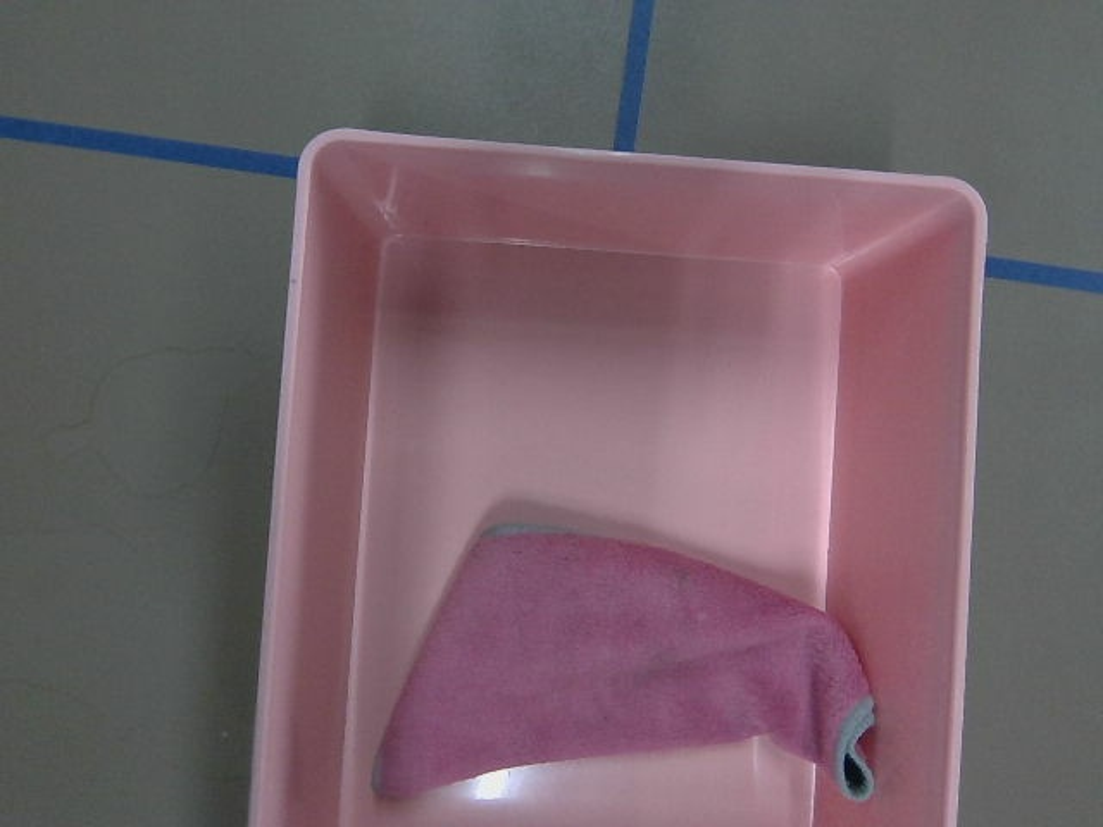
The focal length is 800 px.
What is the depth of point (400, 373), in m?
0.38
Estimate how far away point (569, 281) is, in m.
0.38
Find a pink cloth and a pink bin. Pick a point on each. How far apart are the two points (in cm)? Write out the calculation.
Pink cloth: pixel (576, 645), depth ≈ 35.8 cm
Pink bin: pixel (710, 360), depth ≈ 38.1 cm
Difference in the image plane ≈ 14.5 cm
Depth difference = 38.1 - 35.8 = 2.3 cm
Distance = √(difference in the image plane² + depth difference²) = √(14.5² + 2.3²) = 14.7 cm
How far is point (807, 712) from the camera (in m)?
0.35
